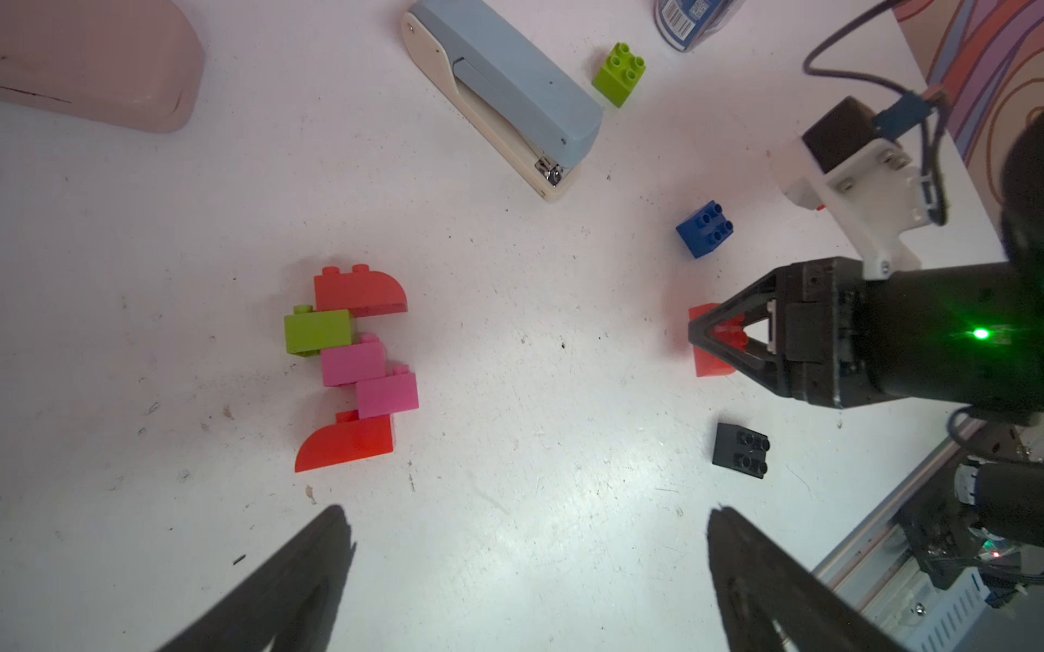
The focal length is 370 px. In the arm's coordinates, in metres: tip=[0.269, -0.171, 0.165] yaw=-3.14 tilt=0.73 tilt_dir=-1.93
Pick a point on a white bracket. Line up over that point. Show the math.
White bracket: pixel (857, 191)
Going straight down, the gripper lands at: (453, 454)
Gap right in the image ≈ 0.199 m
Gap up in the image ≈ 0.135 m
Image right, in the arm's axes = (cos(yaw), sin(yaw)) = (cos(-3.14), sin(-3.14)) = (-1.000, -0.002)
Image up, in the arm's axes = (-sin(yaw), cos(yaw)) = (0.002, -1.000)
Move = gap right * image right + gap up * image up = 0.199 * (-1.000, -0.002) + 0.135 * (0.002, -1.000) = (-0.199, -0.135) m
New position = tip + move = (0.269, -0.171) + (-0.199, -0.135) = (0.070, -0.306) m
Length of the move = sqrt((-0.199)^2 + (-0.135)^2) = 0.240 m
Lined up before moving (within 0.02 m)? 0.240 >= 0.02, so no
